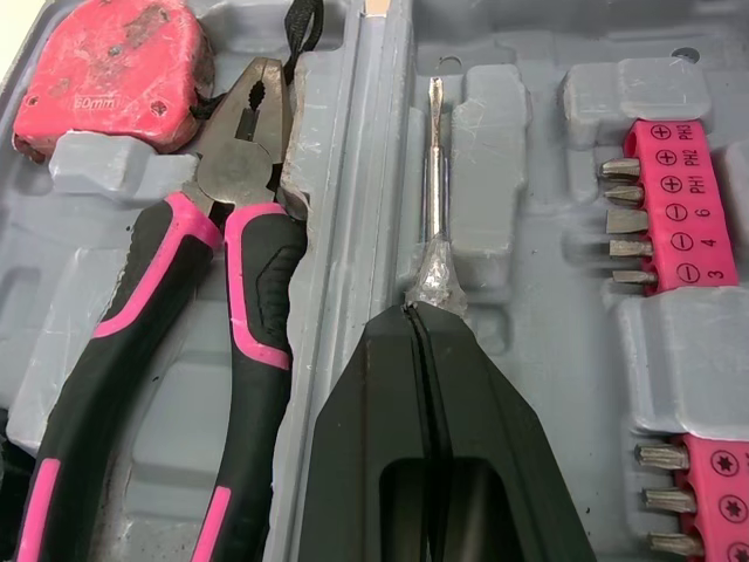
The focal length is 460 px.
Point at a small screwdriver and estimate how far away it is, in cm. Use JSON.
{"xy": [435, 164], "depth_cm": 12.0}
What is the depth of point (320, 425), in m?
0.064
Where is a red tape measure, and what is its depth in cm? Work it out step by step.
Pixel: (111, 82)
Edges: (29, 81), (211, 81)
Span in pixels = 211 - 29 = 182 px
Actual span ~ 5.9 cm
Distance = focal length * actual span / span in pixels = 460 * 5.9 / 182 = 14.9 cm
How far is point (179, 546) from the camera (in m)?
0.097
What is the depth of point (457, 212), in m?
0.114
